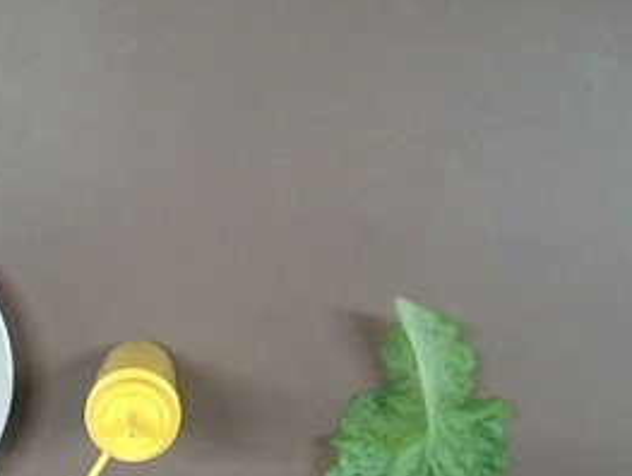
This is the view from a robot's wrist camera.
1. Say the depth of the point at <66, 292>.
581 millimetres
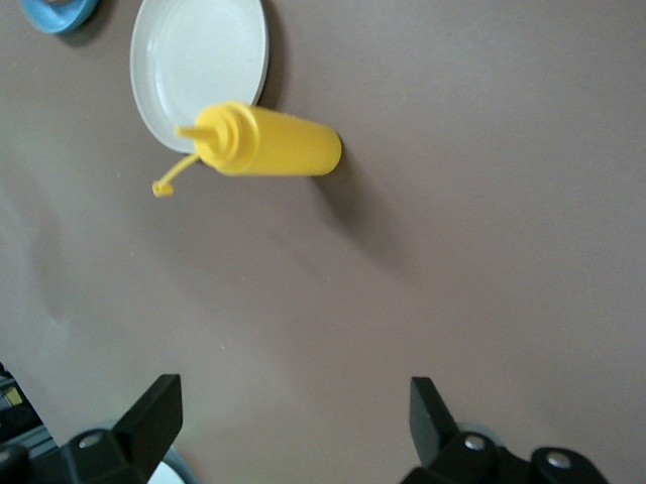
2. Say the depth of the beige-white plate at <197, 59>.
430 millimetres
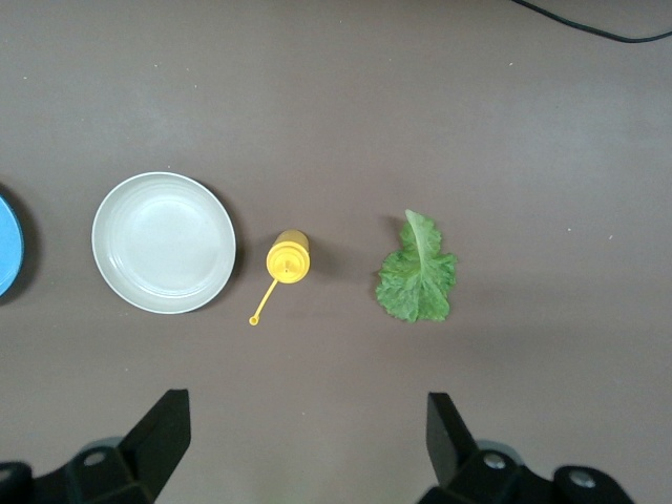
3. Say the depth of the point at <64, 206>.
573 millimetres
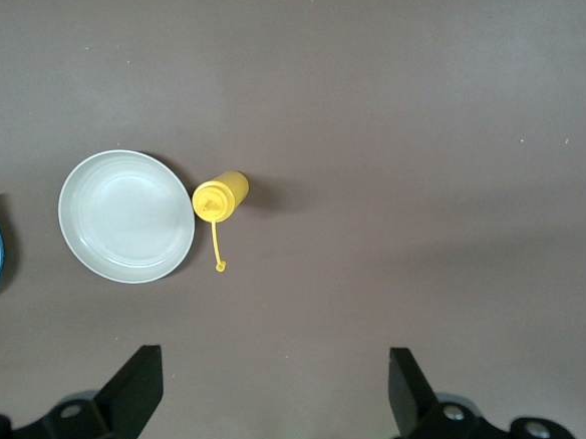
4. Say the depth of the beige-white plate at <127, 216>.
588 millimetres
